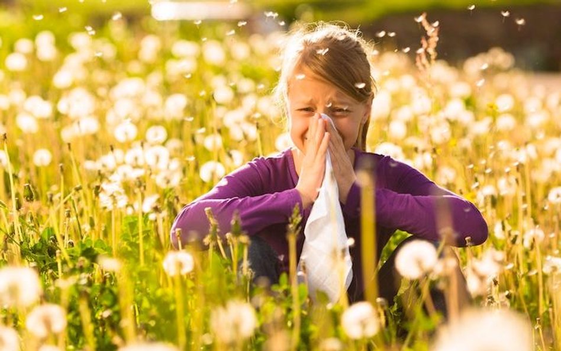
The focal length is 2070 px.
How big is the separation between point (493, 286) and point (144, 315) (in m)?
0.91

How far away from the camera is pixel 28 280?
3.59 metres

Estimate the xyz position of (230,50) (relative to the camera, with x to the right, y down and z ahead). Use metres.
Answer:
(-0.36, -0.91, 15.04)

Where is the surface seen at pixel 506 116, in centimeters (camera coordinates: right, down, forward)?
(105, -28, 965)

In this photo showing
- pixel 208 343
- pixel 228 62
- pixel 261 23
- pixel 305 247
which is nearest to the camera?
pixel 208 343

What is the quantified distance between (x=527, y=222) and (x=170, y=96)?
4594 mm

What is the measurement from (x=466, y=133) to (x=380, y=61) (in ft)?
15.4

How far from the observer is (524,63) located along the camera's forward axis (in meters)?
21.9

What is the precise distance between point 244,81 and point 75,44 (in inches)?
95.8

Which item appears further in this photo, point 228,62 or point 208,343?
point 228,62

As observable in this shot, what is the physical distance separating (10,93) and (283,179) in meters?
4.91

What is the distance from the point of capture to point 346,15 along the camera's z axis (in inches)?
1006

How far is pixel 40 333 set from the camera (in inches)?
142

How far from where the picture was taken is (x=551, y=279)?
5.66m

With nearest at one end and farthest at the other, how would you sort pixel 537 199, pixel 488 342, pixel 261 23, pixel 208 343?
pixel 488 342 → pixel 208 343 → pixel 537 199 → pixel 261 23

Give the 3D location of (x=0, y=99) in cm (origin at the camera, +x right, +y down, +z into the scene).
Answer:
(-134, -36, 991)

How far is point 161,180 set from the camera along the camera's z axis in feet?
19.9

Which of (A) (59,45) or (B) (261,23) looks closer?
(A) (59,45)

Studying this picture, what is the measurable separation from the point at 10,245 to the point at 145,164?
4.00 feet

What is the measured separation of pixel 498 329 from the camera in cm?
237

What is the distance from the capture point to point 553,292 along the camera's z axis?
520 centimetres

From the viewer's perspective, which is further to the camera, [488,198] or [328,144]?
[488,198]

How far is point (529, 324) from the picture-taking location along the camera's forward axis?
565 cm
